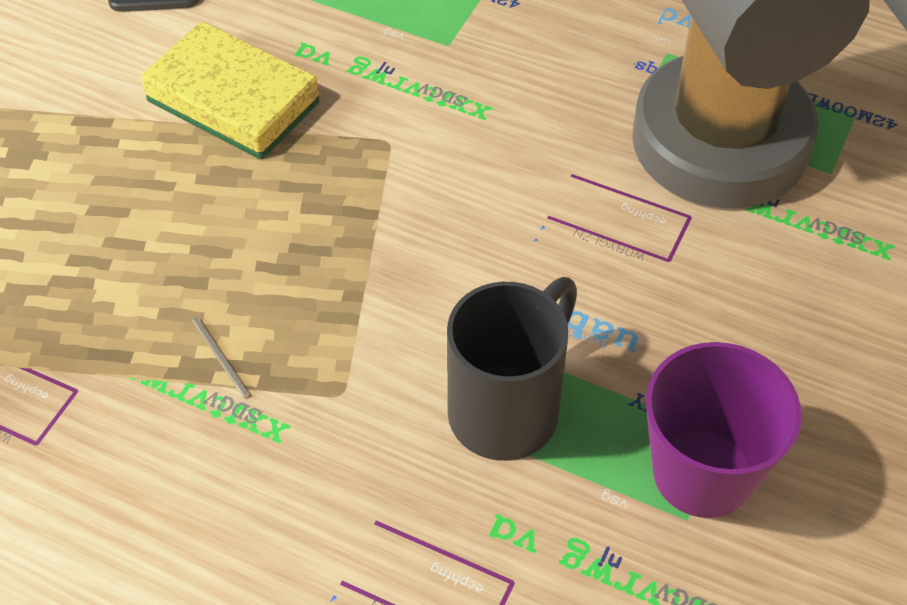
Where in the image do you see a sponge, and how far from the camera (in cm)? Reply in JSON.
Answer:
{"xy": [231, 89], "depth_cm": 96.0}

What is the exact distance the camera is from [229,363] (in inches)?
33.69

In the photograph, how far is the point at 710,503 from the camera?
0.77m

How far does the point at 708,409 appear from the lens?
31.83 inches

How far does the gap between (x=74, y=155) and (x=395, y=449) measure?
0.33m

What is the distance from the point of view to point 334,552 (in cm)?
78.0

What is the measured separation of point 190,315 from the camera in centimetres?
87.7

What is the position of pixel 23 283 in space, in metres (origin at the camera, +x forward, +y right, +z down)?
(0.893, -0.284, -0.013)

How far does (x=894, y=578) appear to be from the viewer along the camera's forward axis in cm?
77.0

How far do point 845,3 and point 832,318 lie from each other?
201 mm

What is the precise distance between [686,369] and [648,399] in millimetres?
42

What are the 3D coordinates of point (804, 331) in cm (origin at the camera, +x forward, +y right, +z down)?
(87.0, 22.5, 1.9)

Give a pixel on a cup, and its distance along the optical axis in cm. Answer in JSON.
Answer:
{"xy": [718, 426], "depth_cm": 81.6}

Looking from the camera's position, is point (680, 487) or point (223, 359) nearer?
point (680, 487)

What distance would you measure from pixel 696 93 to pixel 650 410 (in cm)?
25.3

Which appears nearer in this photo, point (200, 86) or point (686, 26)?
point (200, 86)

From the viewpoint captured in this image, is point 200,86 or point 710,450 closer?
point 710,450

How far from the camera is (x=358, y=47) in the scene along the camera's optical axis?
3.356ft

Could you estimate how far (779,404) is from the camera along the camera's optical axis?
76.7 cm
